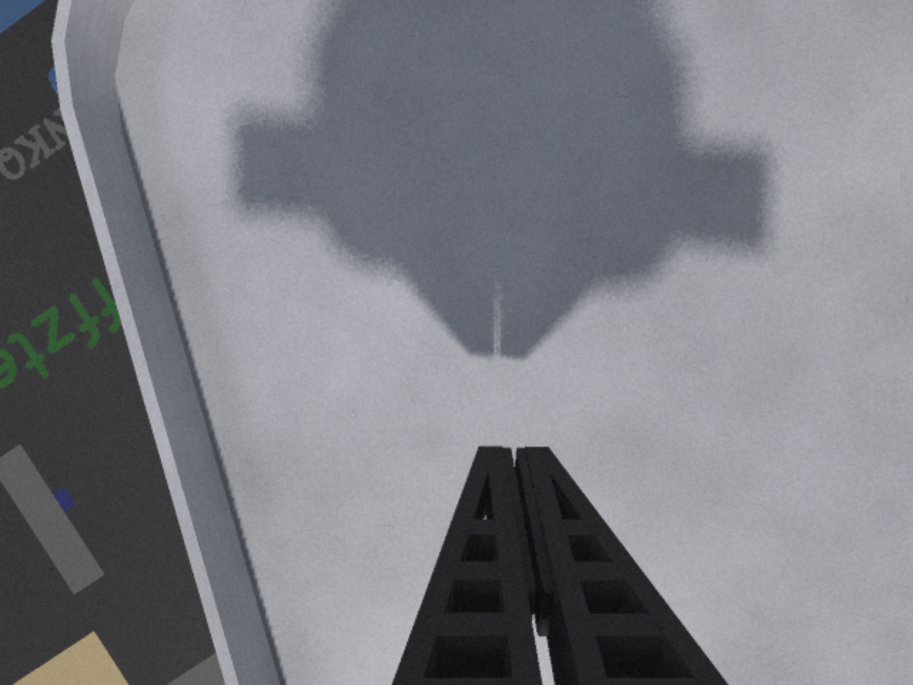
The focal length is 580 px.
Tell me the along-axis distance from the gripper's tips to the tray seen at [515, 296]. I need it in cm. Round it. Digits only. 4
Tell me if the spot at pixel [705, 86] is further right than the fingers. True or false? True
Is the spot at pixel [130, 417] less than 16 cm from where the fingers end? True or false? True
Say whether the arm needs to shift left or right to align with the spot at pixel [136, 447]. left
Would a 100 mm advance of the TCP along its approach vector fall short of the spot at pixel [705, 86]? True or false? False
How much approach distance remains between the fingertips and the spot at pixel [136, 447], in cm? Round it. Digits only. 3
